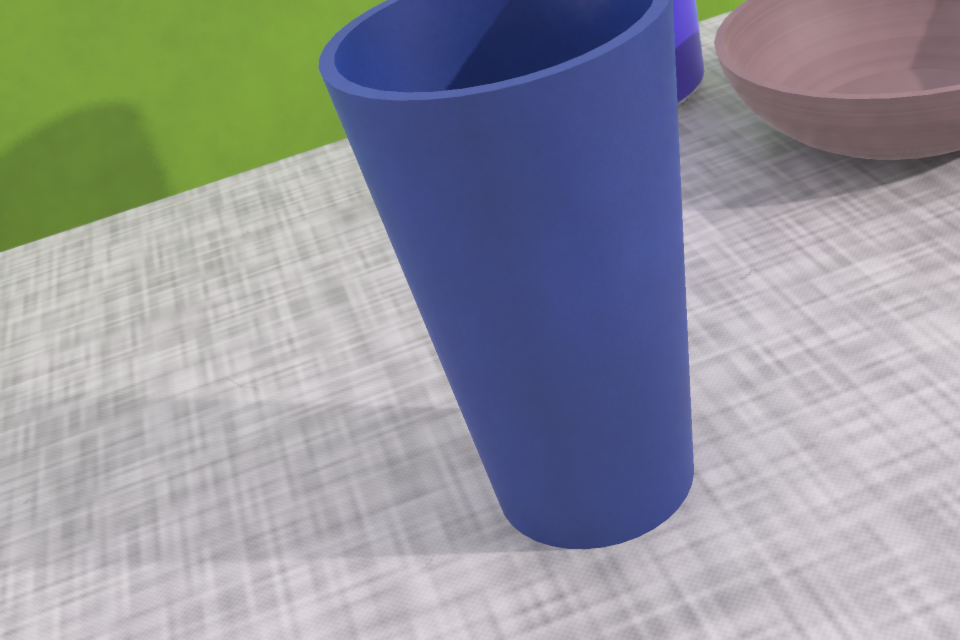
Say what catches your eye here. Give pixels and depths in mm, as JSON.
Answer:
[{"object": "cup", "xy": [538, 240], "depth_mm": 211}]

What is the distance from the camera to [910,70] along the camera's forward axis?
40.9 cm

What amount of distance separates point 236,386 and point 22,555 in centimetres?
7.4

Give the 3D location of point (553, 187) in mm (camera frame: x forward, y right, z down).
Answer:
(205, 13, -23)

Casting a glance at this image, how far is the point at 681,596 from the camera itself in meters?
0.246

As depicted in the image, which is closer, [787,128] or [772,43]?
[787,128]

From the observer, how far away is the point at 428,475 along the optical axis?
11.62 inches

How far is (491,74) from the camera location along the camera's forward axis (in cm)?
25.5

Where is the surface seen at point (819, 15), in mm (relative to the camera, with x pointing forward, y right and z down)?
(418, 118, -106)

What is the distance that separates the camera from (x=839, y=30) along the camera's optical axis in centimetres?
41.9

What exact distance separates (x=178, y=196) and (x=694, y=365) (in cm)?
24.2

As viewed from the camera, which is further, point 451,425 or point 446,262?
point 451,425

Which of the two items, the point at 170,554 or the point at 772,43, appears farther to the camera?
the point at 772,43

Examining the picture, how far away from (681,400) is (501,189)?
0.073 m

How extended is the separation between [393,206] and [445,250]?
0.013 meters

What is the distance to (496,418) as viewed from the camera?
0.244m

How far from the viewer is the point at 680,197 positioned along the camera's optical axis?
0.233 metres

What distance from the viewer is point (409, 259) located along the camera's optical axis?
0.228m
